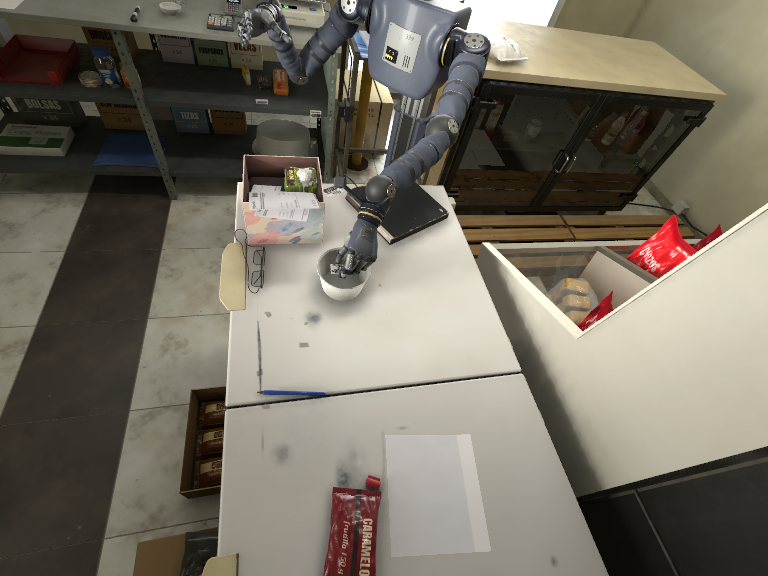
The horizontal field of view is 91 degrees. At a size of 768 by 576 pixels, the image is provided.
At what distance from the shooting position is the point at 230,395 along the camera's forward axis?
0.766 m

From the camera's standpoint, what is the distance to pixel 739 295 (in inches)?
21.55

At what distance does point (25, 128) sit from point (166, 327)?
146.4 centimetres

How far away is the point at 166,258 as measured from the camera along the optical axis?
2.034 meters

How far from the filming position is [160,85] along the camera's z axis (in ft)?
6.274

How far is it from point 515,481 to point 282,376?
1.732ft

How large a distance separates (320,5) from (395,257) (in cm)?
155.6

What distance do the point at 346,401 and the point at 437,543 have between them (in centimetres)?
30.7

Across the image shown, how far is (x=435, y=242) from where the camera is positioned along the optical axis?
1.137 meters

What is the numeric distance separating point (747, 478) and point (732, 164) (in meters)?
3.123

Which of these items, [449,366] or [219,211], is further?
[219,211]

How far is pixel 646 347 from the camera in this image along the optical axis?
0.695 meters

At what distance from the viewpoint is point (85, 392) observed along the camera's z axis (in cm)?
156.9

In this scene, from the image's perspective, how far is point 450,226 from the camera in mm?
1193

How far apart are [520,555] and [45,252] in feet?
8.011

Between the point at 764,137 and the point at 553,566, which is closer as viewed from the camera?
the point at 553,566

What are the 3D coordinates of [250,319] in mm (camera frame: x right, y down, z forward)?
(-312, 74, 876)

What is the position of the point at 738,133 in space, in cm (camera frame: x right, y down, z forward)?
(250.7, -109.3, 265.2)

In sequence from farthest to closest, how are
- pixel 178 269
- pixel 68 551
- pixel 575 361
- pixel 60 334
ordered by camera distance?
pixel 178 269 → pixel 60 334 → pixel 68 551 → pixel 575 361

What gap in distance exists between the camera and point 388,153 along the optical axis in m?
1.766

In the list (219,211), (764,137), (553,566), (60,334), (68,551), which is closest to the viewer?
(553,566)

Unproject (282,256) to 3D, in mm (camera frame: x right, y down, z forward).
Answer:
(-272, -84, 1004)
